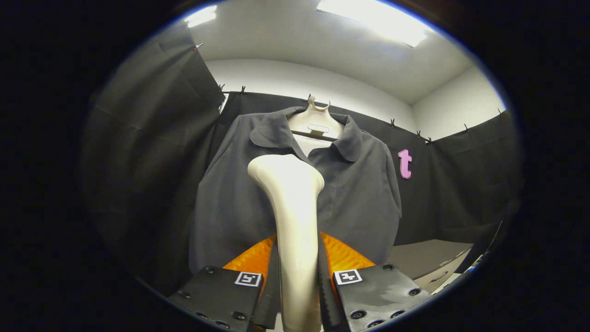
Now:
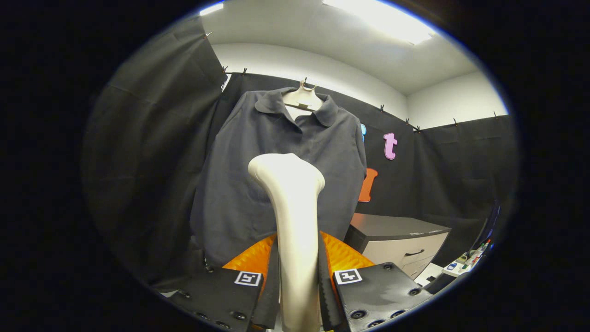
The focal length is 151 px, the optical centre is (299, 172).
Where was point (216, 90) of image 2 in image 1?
[213, 112]
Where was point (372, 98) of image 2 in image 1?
[378, 112]
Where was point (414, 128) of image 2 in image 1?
[426, 140]
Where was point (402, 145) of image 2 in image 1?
[416, 160]
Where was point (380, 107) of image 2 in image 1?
[391, 121]
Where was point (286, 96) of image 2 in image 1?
[293, 120]
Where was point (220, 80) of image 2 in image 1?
[216, 101]
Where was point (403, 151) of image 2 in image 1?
[417, 167]
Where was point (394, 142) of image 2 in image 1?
[409, 159]
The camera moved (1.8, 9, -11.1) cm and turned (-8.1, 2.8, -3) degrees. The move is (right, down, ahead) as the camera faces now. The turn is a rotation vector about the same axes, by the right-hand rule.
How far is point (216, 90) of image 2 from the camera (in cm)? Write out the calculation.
In image 1: (213, 112)
Lens distortion: too large to triangulate
Estimated depth ≈ 91.9 cm
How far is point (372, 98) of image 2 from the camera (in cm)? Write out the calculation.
In image 1: (378, 112)
Lens distortion: too large to triangulate
Estimated depth ≈ 176.8 cm
